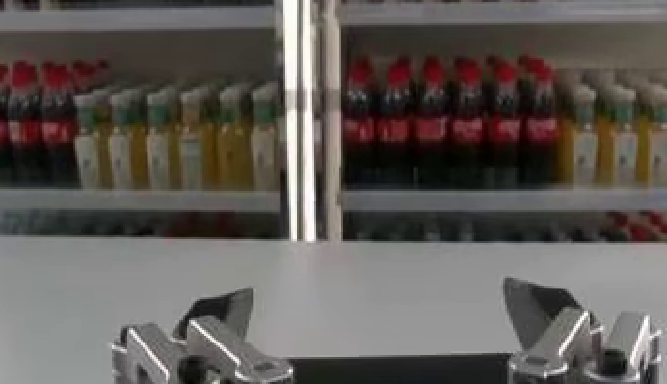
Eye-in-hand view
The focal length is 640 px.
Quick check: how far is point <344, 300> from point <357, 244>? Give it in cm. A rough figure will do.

About 15 cm

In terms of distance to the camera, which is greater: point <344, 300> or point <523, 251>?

Point <523, 251>

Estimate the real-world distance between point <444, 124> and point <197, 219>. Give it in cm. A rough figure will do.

About 62 cm

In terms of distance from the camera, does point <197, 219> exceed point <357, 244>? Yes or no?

Yes

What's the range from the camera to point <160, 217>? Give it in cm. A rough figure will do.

About 155 cm

